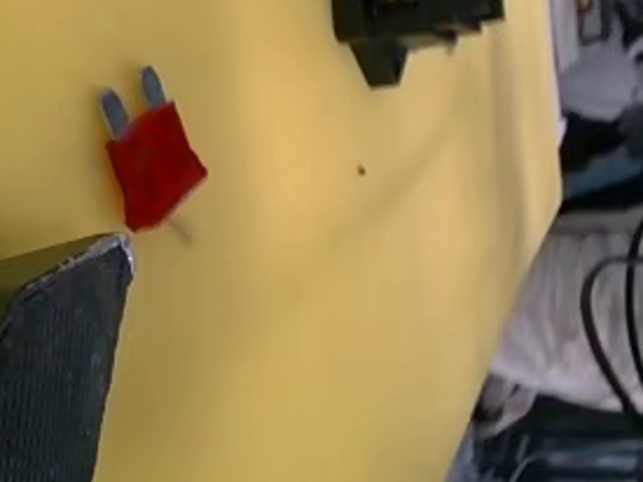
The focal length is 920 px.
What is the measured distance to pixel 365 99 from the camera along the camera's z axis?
229mm

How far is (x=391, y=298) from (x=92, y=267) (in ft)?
0.506

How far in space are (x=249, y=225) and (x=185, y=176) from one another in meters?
0.027

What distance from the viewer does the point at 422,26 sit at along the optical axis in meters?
0.216

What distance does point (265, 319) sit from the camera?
0.537 ft

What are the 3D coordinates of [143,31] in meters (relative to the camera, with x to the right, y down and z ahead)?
(-0.025, -0.030, 0.131)

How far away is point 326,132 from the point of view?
0.661 feet

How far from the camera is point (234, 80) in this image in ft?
0.521

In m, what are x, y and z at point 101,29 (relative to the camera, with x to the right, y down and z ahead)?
(-0.029, -0.028, 0.121)

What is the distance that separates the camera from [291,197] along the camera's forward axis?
179 millimetres

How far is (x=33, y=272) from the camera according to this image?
0.081 meters

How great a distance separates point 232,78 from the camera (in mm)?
158

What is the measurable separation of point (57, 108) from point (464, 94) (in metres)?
0.239

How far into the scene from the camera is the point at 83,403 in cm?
8.7

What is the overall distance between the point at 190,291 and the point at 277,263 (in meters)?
0.034

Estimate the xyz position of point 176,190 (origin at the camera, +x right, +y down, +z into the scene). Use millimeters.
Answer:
(-20, -7, 132)

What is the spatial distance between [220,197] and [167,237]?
0.018m

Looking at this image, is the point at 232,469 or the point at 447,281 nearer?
the point at 232,469

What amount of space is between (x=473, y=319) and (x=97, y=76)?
0.228 metres
